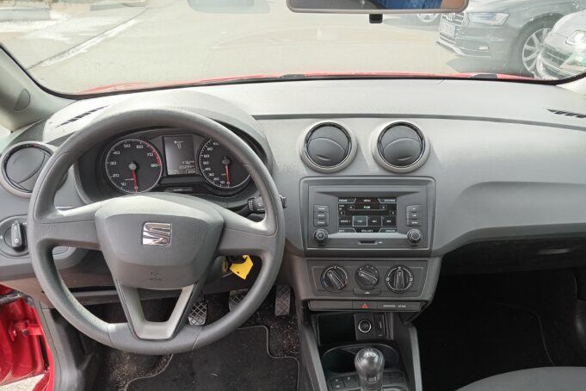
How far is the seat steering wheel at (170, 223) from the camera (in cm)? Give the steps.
Endpoints: (26, 231), (285, 231)
True size ≈ 40.0 cm
Apparent size = 285 − 26 = 259 px
Focal length ≈ 500 px
Depth = focal length × true size ÷ apparent size = 500 × 40.0 ÷ 259 = 77.2 cm
